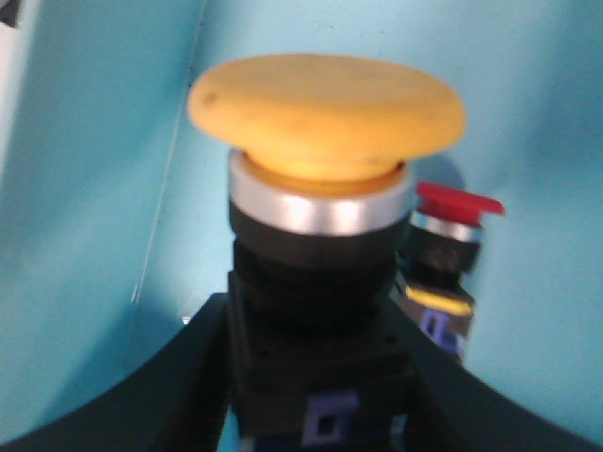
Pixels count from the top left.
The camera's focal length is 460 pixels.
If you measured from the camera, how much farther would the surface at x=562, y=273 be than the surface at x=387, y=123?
About 14.2cm.
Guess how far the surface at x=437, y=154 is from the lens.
Approximately 21.1cm.
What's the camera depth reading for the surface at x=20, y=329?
That's 15.3cm.
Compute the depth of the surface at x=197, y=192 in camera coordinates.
That's 22.3cm.
